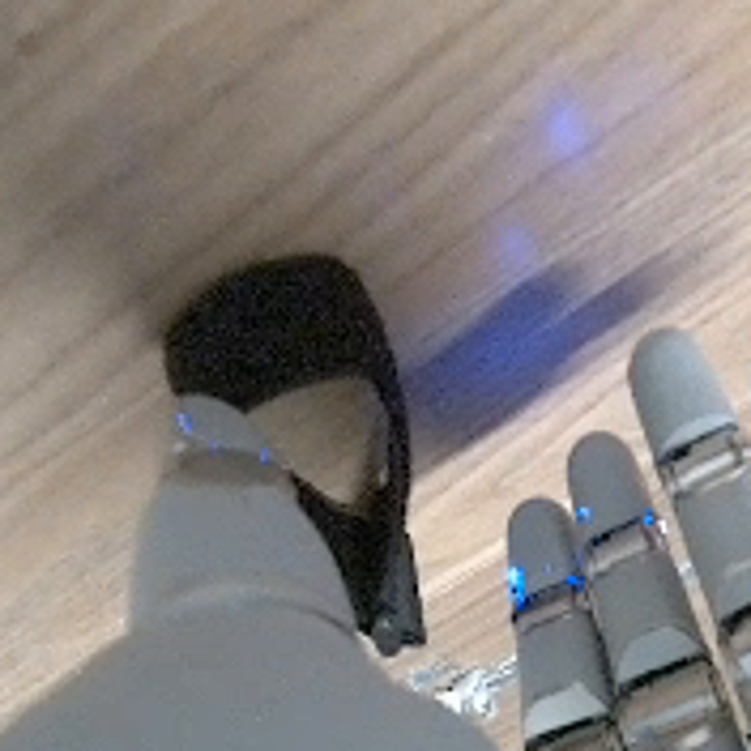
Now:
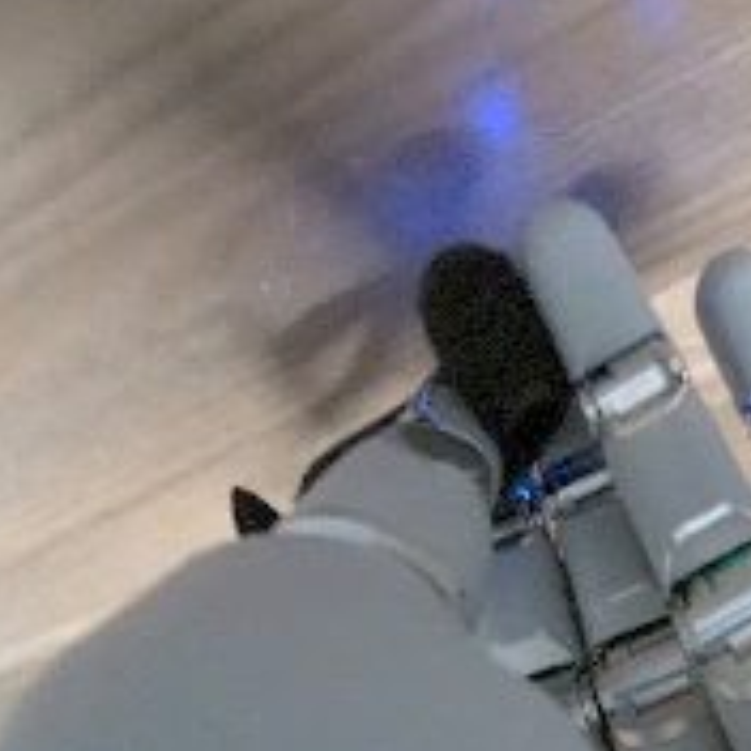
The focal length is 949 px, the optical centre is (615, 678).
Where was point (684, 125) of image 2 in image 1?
[605, 264]
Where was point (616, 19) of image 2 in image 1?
[536, 195]
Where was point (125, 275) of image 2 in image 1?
[134, 467]
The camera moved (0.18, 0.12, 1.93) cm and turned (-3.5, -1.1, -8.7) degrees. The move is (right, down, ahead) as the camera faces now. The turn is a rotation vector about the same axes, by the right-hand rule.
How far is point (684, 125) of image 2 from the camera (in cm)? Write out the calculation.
Match in image 1: (605, 264)
Lens distortion: small, but non-square pixels can throw off triangulation
Depth ≈ 15.3 cm
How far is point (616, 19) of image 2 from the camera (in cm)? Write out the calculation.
Match in image 1: (536, 195)
Lens distortion: small, but non-square pixels can throw off triangulation
Depth ≈ 13.3 cm
